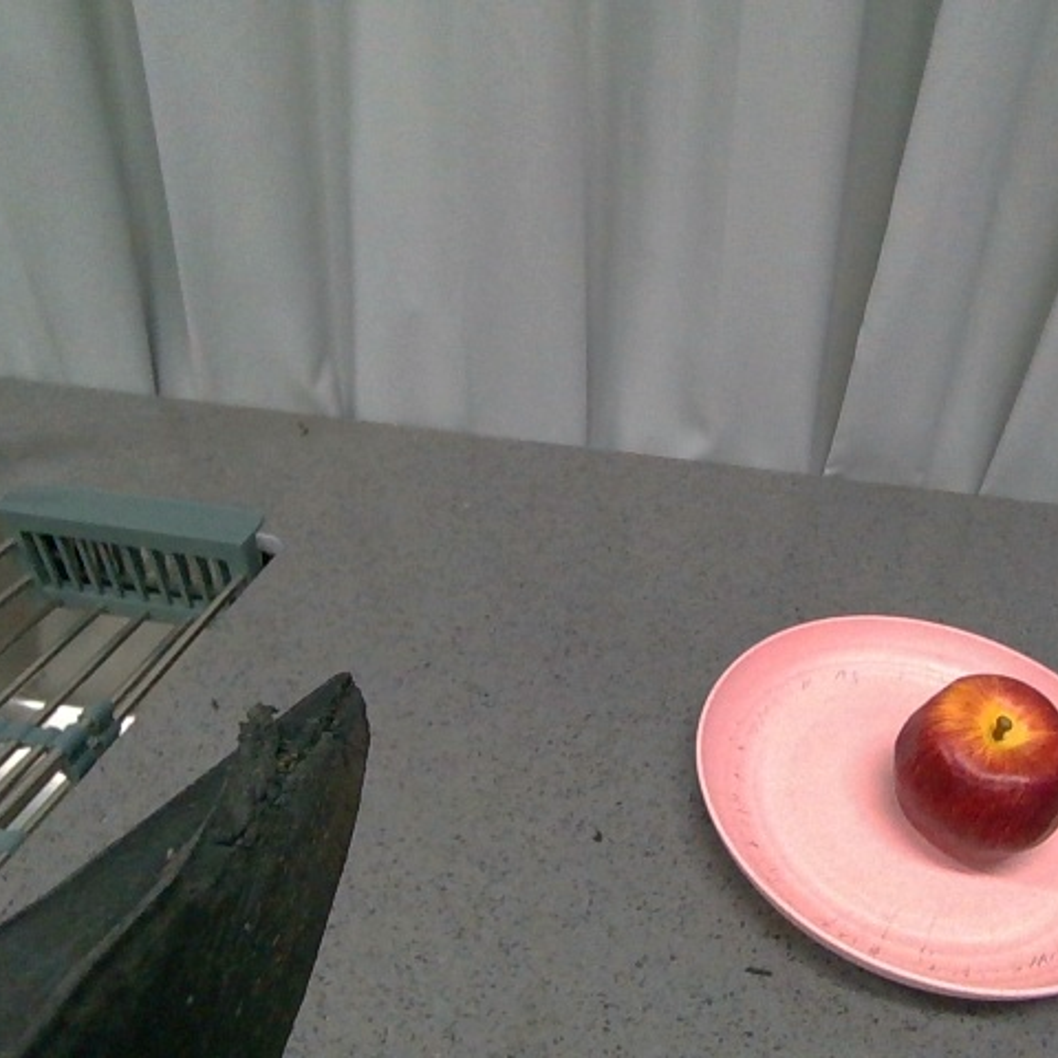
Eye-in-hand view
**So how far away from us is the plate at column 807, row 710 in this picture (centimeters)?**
49.0 cm

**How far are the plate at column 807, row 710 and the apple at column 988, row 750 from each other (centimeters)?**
12.4 cm

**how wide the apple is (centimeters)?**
8.3 cm

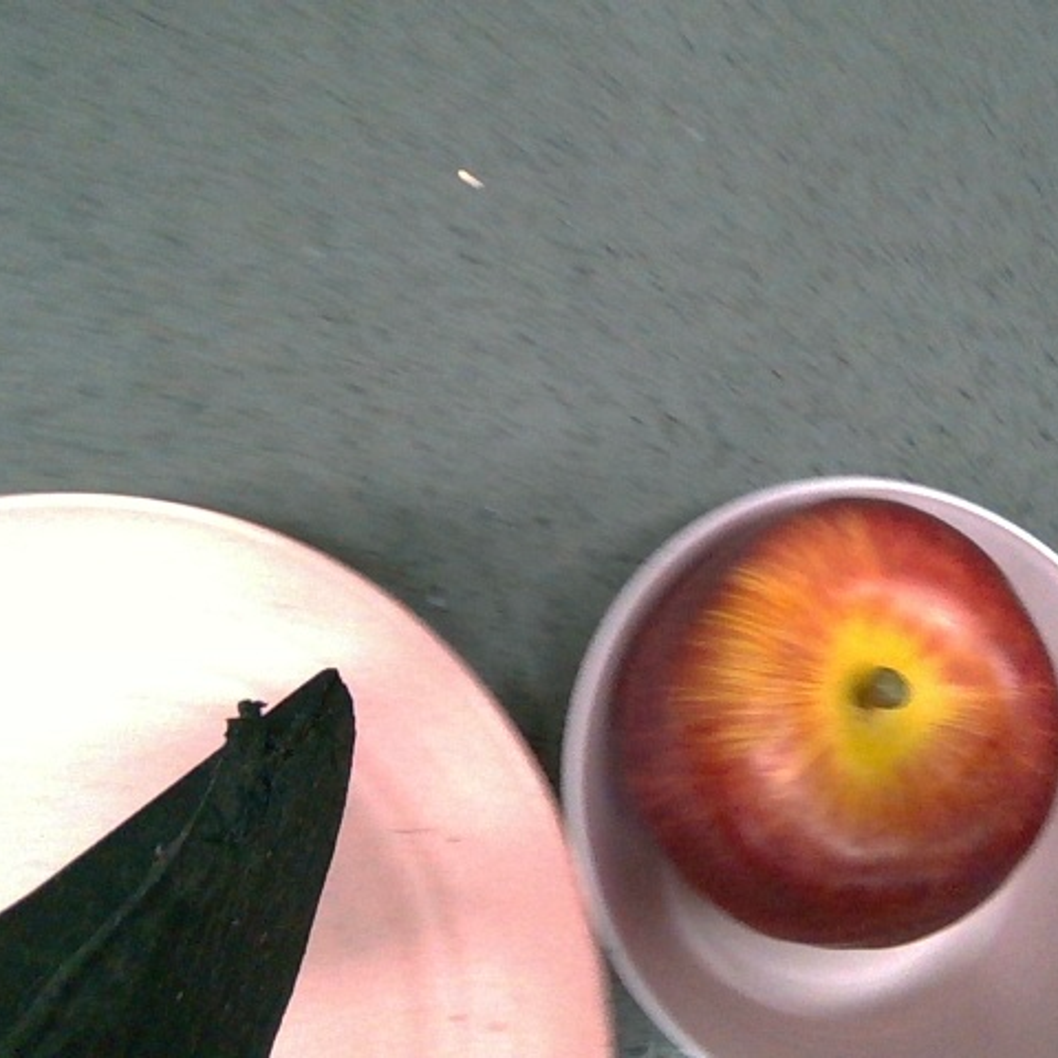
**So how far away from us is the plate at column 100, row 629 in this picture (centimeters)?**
18.9 cm

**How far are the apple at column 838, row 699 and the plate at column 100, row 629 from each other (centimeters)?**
15.6 cm

